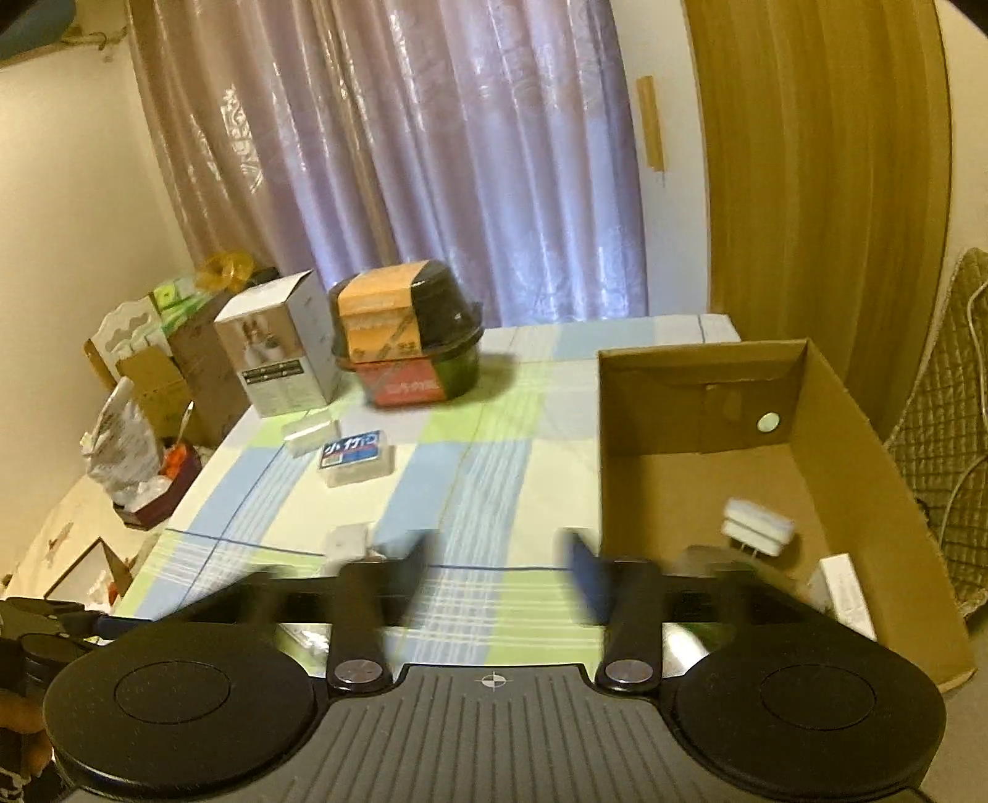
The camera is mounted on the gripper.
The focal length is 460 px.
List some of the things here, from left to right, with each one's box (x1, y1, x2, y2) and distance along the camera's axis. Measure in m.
1. white plastic bag: [80, 377, 162, 507], 0.981 m
2. open cardboard box: [116, 293, 249, 448], 1.140 m
3. purple curtain: [129, 0, 646, 326], 1.263 m
4. small white box: [215, 272, 340, 417], 0.592 m
5. small white box: [282, 410, 340, 457], 0.586 m
6. small white box: [319, 431, 394, 487], 0.515 m
7. black plastic food container: [329, 260, 484, 407], 0.541 m
8. open cardboard box: [599, 341, 976, 691], 0.438 m
9. white plastic adapter: [724, 498, 795, 557], 0.305 m

